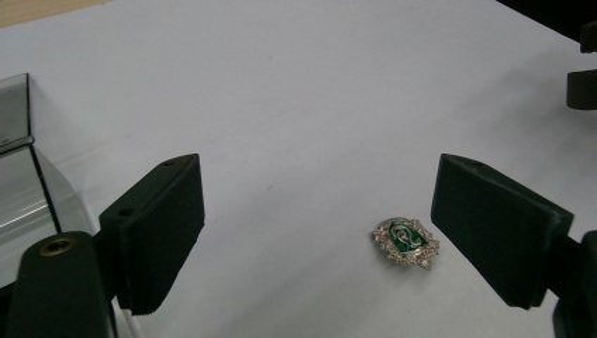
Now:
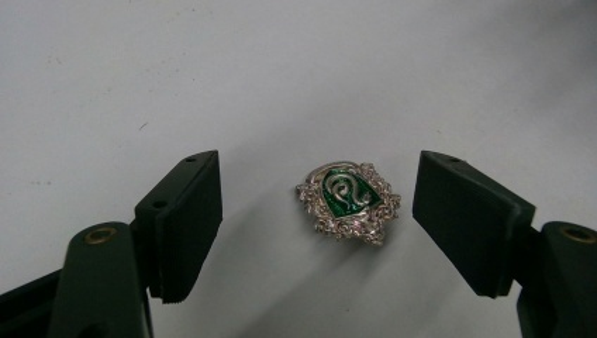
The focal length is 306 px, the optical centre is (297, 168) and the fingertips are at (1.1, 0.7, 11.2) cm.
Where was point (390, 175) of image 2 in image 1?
[431, 228]
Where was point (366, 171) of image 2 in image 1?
[415, 224]
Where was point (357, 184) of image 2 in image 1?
[411, 233]
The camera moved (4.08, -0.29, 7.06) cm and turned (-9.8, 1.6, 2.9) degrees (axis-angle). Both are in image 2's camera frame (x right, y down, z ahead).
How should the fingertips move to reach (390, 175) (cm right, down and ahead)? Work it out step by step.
In image 1: (431, 228)
Lens distortion: small
Corrected for the turn = (431, 228) rotated by (9.8, -1.6, -2.9) degrees = (420, 168)
Disparity in x = 420 − 390 = 30 px
Pixels from centre = 420 − 297 = 123 px
Depth = (focal length × move right − pixels from centre × move ahead) / disparity = (306 × 4.08 − 123 × 7.06) / 30 = (1248.48 − 868.38) / 30 = 380.1 / 30 = 12.7 cm
Right of the camera = (x − centre x) × depth / focal length = (390 − 297) × 12.7 / 306 = 3.9 cm
Down from the camera = (y − centre y) × depth / focal length = (175 − 168) × 12.7 / 306 = 0.3 cm
Offset = (right, down, depth) − fingertips = (3.9, 0.3, 12.7) − (1.1, 0.7, 11.2) = (2.8, -0.4, 1.5) cm
Would closing now pinch that exact spot? no
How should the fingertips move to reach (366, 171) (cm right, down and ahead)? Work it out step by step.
In image 1: (415, 224)
Lens distortion: small
Corrected for the turn = (415, 224) rotated by (9.8, -1.6, -2.9) degrees = (405, 165)
Disparity in x = 405 − 366 = 39 px
Pixels from centre = 405 − 297 = 108 px
Depth = (focal length × move right − pixels from centre × move ahead) / disparity = (306 × 4.08 − 108 × 7.06) / 39 = (1248.48 − 762.48) / 39 = 486 / 39 = 12.5 cm
Right of the camera = (x − centre x) × depth / focal length = (366 − 297) × 12.5 / 306 = 2.8 cm
Down from the camera = (y − centre y) × depth / focal length = (171 − 168) × 12.5 / 306 = 0.1 cm
Offset = (right, down, depth) − fingertips = (2.8, 0.1, 12.5) − (1.1, 0.7, 11.2) = (1.7, -0.6, 1.3) cm
Would closing now pinch that exact spot? maybe
